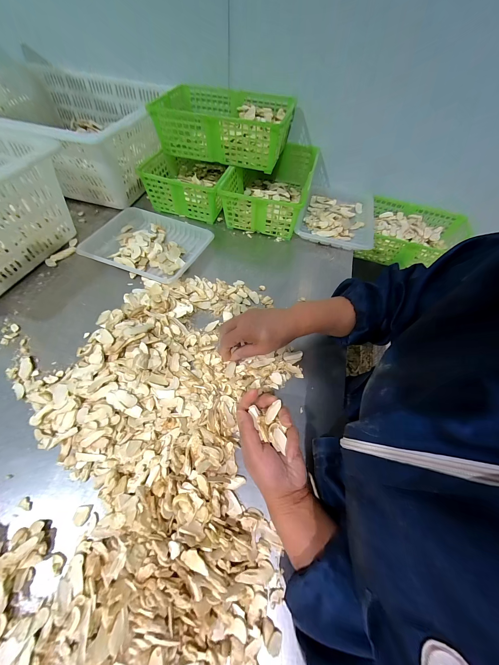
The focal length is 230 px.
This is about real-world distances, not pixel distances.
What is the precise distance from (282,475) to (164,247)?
0.52 m

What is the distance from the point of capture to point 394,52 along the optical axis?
33.7cm

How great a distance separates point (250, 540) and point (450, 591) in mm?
233

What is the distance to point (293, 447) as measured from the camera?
0.31m

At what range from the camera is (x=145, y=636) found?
0.24 metres

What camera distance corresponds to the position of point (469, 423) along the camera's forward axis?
0.15 m

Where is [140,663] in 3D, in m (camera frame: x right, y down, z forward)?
(-0.111, 0.338, 0.235)

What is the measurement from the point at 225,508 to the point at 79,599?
182mm

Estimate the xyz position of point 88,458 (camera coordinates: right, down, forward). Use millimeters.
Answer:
(-236, 185, 338)

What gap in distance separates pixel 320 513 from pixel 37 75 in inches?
55.50

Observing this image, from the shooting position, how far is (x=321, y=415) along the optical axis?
0.39 meters

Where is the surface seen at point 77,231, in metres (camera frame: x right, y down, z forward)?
(-0.468, -0.274, 0.627)

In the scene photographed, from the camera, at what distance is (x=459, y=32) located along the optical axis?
1.232 feet

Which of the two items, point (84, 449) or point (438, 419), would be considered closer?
point (438, 419)

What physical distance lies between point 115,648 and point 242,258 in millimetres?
642

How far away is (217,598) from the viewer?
0.26 m

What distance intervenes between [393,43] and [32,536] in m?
0.81

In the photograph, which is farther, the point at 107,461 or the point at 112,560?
the point at 107,461

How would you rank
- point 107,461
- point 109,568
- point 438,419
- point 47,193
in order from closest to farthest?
1. point 438,419
2. point 109,568
3. point 107,461
4. point 47,193

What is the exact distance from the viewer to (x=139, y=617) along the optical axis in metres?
0.25

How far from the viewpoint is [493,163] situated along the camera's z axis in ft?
2.09

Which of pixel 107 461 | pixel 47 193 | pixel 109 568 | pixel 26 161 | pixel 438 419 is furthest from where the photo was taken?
pixel 47 193
